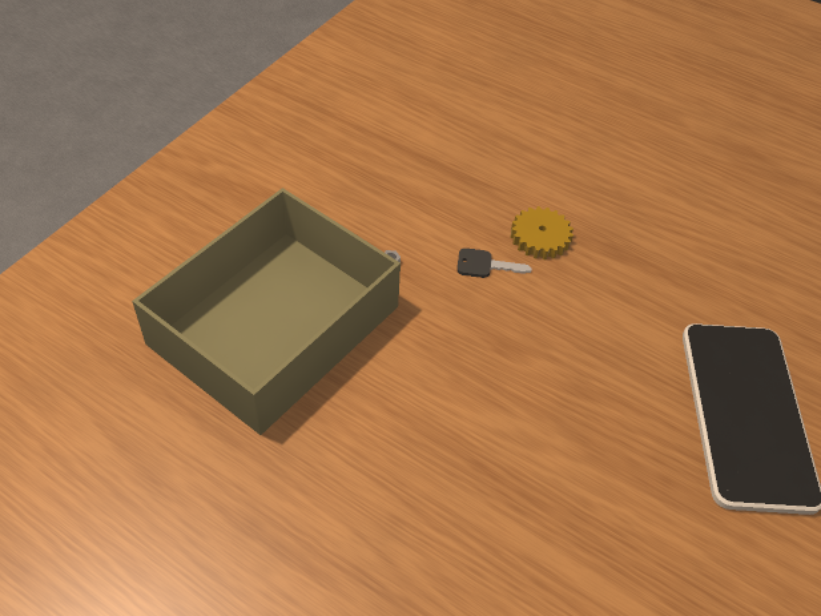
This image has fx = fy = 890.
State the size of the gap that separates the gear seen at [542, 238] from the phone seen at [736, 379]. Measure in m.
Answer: 0.107
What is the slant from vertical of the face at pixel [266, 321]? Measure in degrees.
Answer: 90
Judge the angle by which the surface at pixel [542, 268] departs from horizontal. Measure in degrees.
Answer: 0
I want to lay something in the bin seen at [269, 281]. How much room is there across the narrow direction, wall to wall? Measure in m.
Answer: 0.107
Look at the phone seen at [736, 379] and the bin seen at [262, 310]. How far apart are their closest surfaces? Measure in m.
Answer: 0.205
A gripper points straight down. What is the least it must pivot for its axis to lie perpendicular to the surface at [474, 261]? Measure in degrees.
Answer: 1
